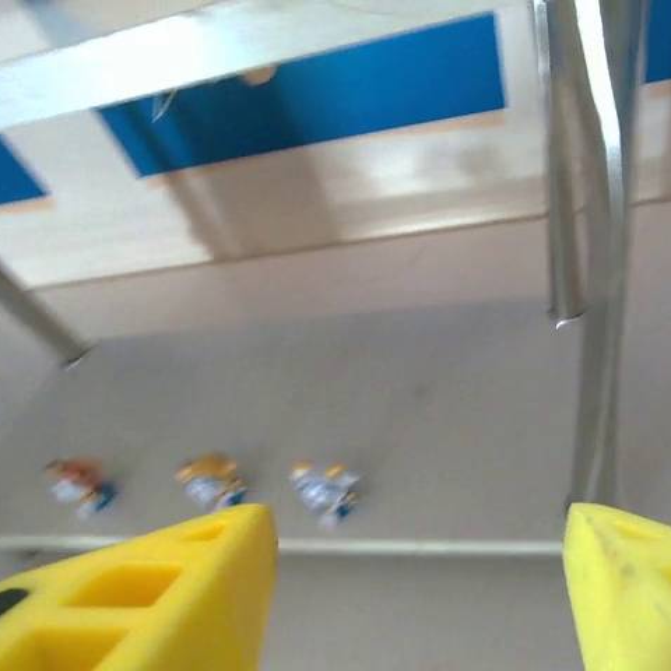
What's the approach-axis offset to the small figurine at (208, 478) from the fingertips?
19.8 centimeters
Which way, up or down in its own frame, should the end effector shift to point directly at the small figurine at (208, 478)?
down
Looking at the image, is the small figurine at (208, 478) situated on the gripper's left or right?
left
